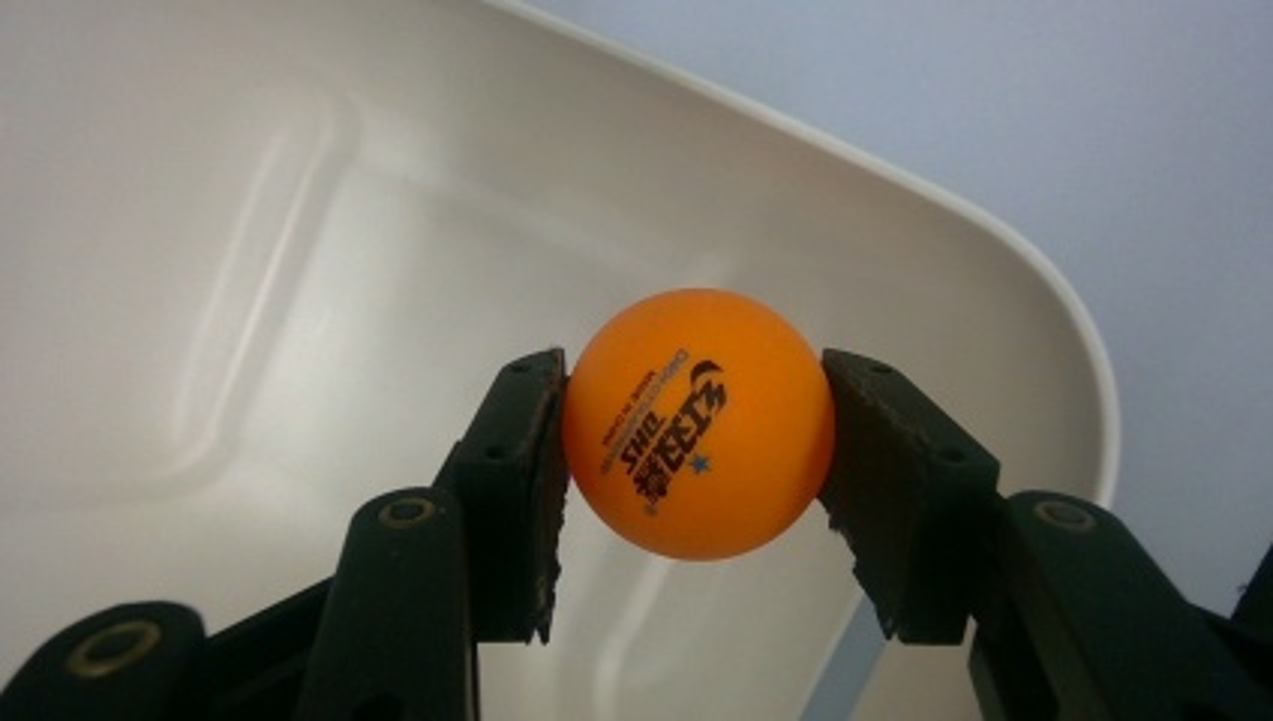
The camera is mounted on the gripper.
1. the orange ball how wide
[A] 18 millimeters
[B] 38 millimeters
B
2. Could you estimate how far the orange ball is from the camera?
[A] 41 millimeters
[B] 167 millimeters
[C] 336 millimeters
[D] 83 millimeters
D
